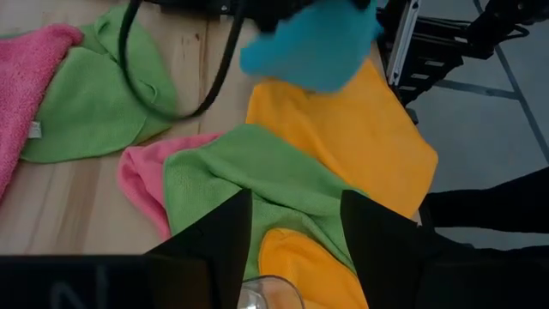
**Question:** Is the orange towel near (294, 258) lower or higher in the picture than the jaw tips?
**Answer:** Lower

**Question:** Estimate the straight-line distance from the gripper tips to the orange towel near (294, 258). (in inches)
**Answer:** Approx. 9.5 inches

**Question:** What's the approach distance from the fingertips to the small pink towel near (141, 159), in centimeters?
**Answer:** Approx. 19.3 centimeters

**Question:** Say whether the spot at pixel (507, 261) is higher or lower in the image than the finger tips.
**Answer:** Lower

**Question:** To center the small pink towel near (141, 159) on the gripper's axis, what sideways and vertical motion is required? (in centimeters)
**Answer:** Left: 16.2 centimeters, then down: 5.3 centimeters

